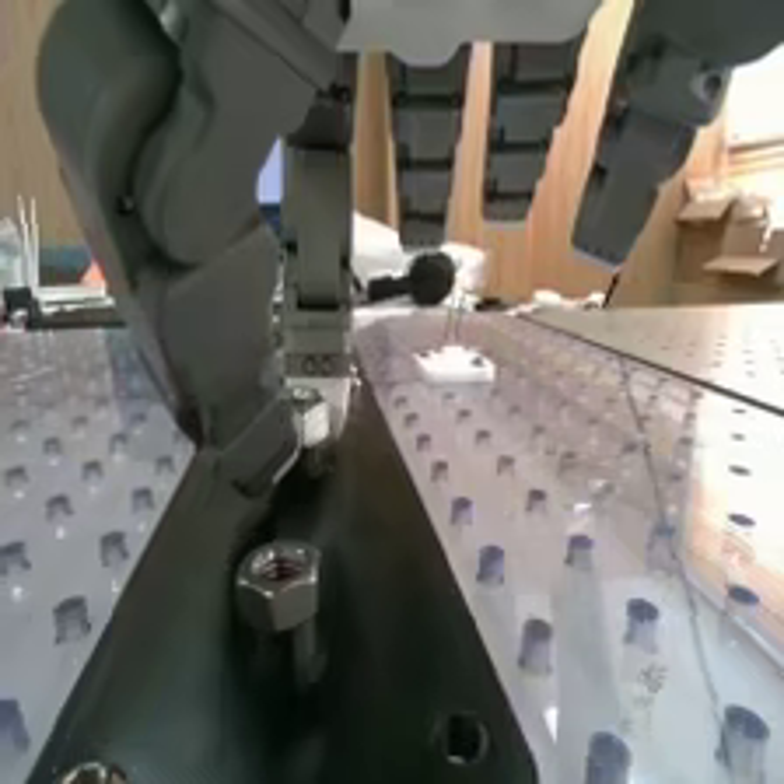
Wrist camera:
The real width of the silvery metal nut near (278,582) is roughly 1.2 cm.
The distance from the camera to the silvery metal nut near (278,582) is 7.6 cm.
